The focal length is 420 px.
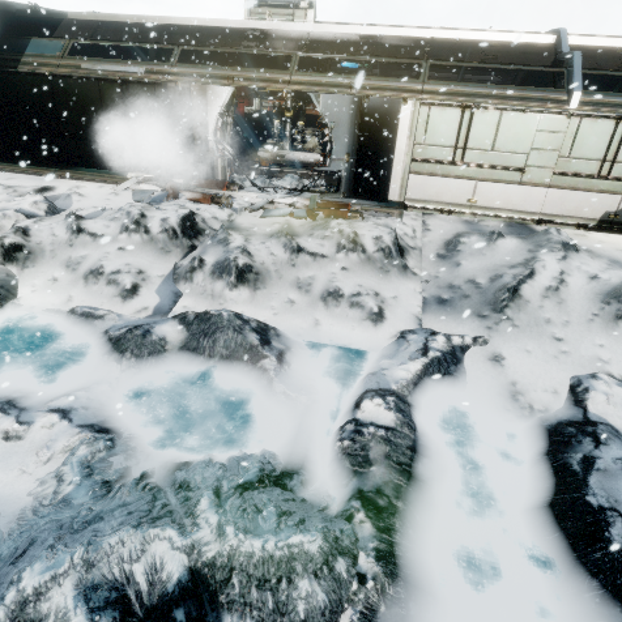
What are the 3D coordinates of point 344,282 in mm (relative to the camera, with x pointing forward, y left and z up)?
(8598, -684, 593)

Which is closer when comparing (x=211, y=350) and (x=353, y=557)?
(x=353, y=557)

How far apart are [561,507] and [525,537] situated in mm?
531

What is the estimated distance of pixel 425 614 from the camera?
13.6 feet

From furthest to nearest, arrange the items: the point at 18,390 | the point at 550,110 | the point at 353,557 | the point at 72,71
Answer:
the point at 72,71, the point at 550,110, the point at 18,390, the point at 353,557

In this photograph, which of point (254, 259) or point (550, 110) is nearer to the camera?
point (254, 259)

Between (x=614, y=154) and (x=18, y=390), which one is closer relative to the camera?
(x=18, y=390)

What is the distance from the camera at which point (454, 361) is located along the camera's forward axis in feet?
23.7

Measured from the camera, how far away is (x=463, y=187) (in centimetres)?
1128

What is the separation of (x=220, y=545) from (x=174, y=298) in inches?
213

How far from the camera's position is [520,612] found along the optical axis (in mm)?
4298

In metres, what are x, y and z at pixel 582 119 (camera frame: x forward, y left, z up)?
(9.96, -6.61, 4.68)

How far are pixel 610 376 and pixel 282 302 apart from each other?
583 centimetres

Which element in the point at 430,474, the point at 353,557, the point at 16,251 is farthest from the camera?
the point at 16,251

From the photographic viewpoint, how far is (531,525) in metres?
4.96

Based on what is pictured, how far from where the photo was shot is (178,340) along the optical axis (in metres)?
7.26

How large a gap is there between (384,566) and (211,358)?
4.04 metres

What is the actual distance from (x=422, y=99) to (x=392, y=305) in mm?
5827

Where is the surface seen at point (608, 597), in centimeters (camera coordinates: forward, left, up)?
(421, -288, -276)

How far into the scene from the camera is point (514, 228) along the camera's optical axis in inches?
440

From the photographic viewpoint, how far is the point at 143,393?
6.58m

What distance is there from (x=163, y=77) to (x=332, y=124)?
5300 mm

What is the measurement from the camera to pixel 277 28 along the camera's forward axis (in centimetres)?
1292
